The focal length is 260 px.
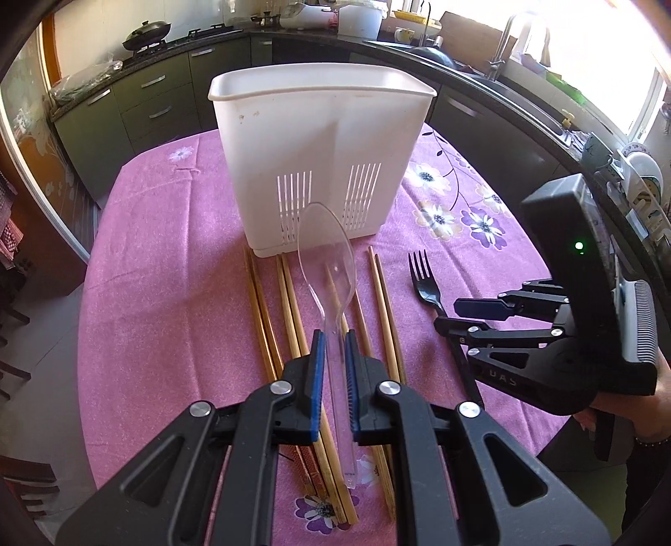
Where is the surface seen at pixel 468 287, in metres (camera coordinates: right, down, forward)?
(0.141, 0.013, 0.244)

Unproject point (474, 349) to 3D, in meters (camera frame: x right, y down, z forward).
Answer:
(0.086, 0.045, 0.135)

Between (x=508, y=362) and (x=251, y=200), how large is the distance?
0.193 m

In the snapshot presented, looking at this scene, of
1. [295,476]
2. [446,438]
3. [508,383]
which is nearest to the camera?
[446,438]

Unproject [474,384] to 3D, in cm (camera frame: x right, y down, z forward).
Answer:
(12.5, 9.7, 19.0)

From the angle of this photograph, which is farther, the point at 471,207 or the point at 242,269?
the point at 471,207

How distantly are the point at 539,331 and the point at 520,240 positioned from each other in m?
0.240

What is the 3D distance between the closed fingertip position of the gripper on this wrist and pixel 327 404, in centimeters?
7.8

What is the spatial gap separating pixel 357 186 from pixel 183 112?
1.643 m

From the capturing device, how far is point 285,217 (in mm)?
196

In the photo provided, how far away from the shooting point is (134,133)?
1.015 meters

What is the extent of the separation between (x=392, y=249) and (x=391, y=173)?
89mm

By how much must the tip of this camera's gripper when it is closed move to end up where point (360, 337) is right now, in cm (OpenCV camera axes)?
(2.3, 1.7, 7.8)

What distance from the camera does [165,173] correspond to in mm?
298

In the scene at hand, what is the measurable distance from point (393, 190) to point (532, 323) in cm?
21.9

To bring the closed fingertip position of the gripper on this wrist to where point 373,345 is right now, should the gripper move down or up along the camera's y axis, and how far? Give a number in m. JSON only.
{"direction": "down", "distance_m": 0.023}

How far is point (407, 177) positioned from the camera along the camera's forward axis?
0.326 m

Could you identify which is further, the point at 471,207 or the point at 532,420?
the point at 471,207

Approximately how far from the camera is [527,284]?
0.571 ft

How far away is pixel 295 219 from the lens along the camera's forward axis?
0.664 feet

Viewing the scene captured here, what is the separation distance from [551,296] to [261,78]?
264mm

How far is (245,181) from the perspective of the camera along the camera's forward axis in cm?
15.3

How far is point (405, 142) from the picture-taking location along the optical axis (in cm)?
16.3

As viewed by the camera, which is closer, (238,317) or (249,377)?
(249,377)

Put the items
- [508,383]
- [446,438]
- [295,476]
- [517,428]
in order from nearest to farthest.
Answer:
[446,438] < [508,383] < [295,476] < [517,428]

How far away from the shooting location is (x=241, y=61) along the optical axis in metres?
1.119

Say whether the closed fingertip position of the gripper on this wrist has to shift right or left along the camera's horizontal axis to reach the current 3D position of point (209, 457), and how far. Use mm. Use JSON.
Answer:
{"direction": "left", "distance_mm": 36}
